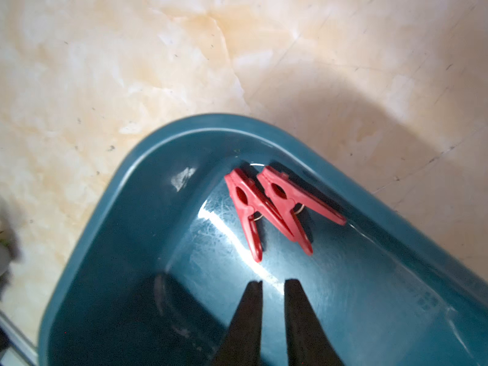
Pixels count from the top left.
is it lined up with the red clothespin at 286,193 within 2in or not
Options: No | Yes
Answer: Yes
